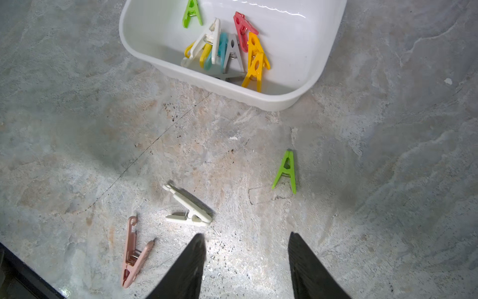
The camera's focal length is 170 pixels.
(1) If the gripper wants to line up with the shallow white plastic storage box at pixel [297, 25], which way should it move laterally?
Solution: Right.
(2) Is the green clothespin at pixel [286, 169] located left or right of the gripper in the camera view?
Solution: Right.
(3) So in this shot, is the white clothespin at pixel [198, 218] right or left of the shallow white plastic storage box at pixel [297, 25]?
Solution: Left.
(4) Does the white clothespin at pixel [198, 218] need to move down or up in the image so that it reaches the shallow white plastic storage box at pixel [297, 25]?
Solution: Up.
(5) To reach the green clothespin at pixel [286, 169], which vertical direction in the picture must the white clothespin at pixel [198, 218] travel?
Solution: Up.
